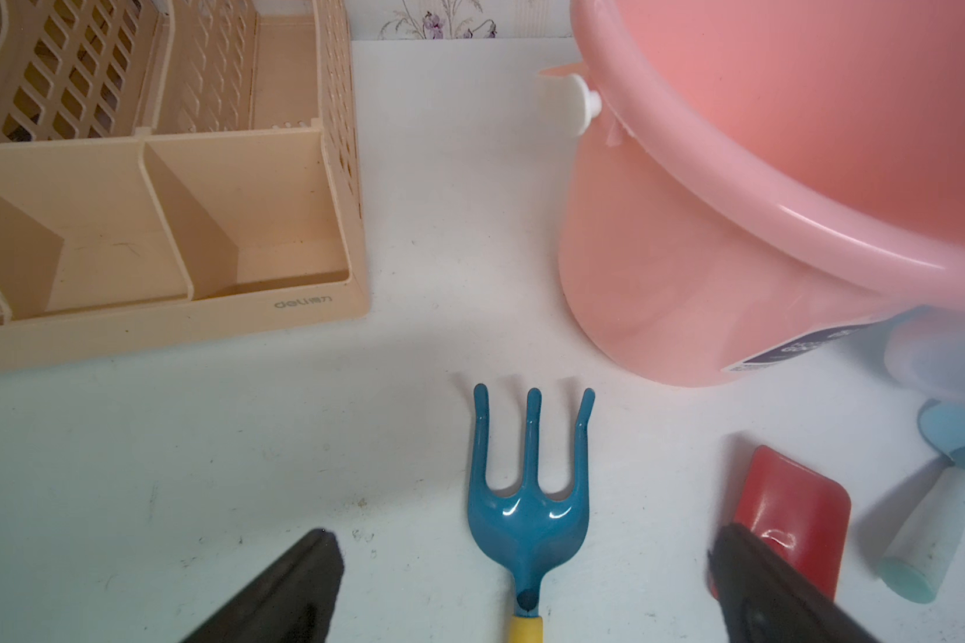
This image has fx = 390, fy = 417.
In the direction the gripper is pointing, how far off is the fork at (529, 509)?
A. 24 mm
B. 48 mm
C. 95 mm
C
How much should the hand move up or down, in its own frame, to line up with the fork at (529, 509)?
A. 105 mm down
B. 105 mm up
A
